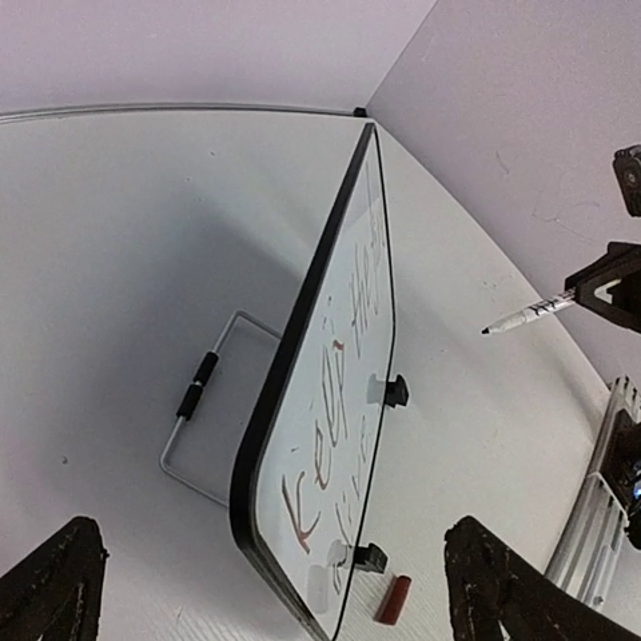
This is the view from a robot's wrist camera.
Suppose a check flags an error unless the marker seen at (561, 301) sits left of the gripper from the camera's view. Would the check pass?
(A) no (B) yes
A
Which side edge of the image is the marker seen at (561, 301) close to, left or right?
(A) right (B) left
A
